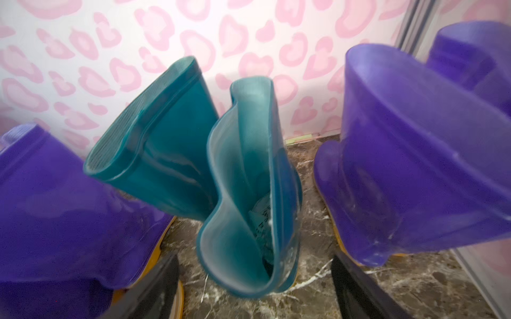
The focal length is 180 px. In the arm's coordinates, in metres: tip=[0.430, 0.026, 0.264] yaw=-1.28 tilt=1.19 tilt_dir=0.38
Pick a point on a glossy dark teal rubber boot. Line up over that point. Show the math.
Glossy dark teal rubber boot: pixel (148, 155)
Going straight down, the gripper lands at: (285, 307)
Error right in the picture ≈ -0.104 m
Error up in the picture ≈ 0.089 m
Picture right, in the arm's axes = (cos(yaw), sin(yaw)) = (cos(-1.28), sin(-1.28)) = (0.287, -0.958)
Picture up, in the arm's axes = (-sin(yaw), cos(yaw)) = (0.958, 0.287)
Move = error right * picture right + error up * picture up = -0.104 * (0.287, -0.958) + 0.089 * (0.958, 0.287) = (0.055, 0.125) m
Target = tip + move = (0.430, 0.026) + (0.055, 0.125) = (0.485, 0.151) m
Length of the move = sqrt(0.055^2 + 0.125^2) = 0.137 m
Lined up before moving (within 0.02 m)? 0.137 >= 0.02, so no
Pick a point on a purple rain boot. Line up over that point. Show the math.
Purple rain boot: pixel (75, 231)
Going straight down, the gripper lands at: (285, 307)
Error right in the picture ≈ -0.251 m
Error up in the picture ≈ 0.060 m
Picture right, in the arm's axes = (cos(yaw), sin(yaw)) = (cos(-1.28), sin(-1.28)) = (0.287, -0.958)
Picture up, in the arm's axes = (-sin(yaw), cos(yaw)) = (0.958, 0.287)
Move = error right * picture right + error up * picture up = -0.251 * (0.287, -0.958) + 0.060 * (0.958, 0.287) = (-0.015, 0.258) m
Target = tip + move = (0.430, 0.026) + (-0.015, 0.258) = (0.415, 0.284) m
Length of the move = sqrt((-0.015)^2 + 0.258^2) = 0.258 m
Lined up before moving (within 0.02 m)? 0.258 >= 0.02, so no
